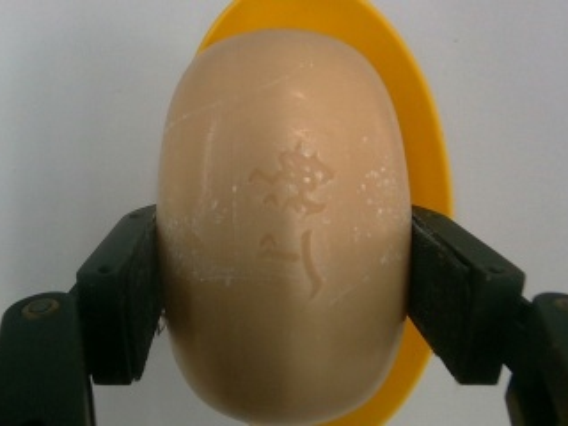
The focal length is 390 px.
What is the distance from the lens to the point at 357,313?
3.21 inches

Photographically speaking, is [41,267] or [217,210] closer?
[217,210]

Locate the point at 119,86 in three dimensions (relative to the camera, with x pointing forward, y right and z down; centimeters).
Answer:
(15.1, -6.7, -5.2)

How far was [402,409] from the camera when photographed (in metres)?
0.16

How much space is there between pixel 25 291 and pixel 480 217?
0.617 ft

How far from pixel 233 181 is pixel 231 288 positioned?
0.070 ft

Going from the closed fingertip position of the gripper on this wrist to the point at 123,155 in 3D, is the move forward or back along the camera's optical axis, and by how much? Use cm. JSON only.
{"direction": "forward", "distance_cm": 3.8}

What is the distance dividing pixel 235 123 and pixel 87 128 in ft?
0.34

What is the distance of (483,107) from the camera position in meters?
0.17

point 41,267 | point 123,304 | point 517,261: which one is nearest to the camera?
point 123,304

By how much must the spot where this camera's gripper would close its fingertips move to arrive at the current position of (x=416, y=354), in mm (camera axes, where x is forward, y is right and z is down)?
(47, 54, 50)

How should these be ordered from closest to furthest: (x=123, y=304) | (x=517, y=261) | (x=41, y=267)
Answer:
(x=123, y=304), (x=41, y=267), (x=517, y=261)

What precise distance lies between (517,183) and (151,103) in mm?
155

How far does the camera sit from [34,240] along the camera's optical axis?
0.479 feet

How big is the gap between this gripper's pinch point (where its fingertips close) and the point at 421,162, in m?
0.08

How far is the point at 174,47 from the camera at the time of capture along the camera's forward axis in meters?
0.15

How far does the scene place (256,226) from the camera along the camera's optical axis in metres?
0.07

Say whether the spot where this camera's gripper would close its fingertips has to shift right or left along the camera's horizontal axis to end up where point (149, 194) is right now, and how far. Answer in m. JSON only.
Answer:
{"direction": "left", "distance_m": 0.053}

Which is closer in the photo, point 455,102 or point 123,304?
point 123,304

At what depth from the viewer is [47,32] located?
0.487 feet

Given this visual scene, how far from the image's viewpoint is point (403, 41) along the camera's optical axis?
16.7cm

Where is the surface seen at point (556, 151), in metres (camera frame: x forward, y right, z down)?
(0.172, 0.114, -0.026)

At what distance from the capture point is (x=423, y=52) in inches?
6.65

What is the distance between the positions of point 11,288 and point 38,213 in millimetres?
32

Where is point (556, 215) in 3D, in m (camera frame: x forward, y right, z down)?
(0.171, 0.113, 0.001)

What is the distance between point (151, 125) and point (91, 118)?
2.5 centimetres
